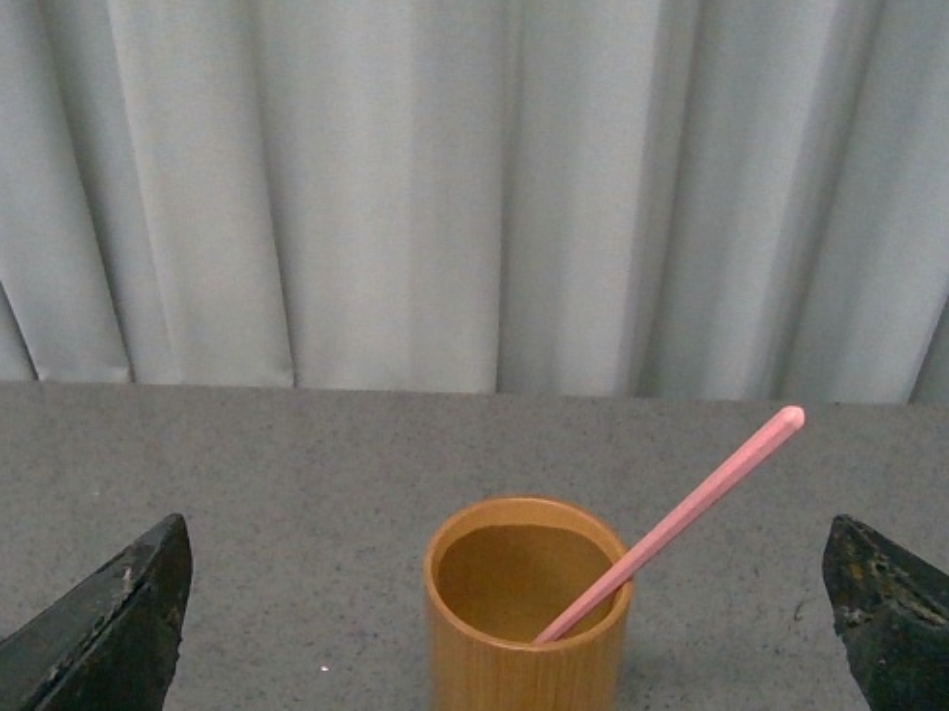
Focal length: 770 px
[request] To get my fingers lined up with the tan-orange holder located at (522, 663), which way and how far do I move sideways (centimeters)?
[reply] right by 2.5
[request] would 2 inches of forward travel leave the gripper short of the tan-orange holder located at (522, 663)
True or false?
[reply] True
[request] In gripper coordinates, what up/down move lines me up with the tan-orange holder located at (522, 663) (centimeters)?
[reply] down by 16.4
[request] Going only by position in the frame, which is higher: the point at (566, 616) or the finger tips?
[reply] The finger tips
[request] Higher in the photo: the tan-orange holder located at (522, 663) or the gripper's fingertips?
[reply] The gripper's fingertips
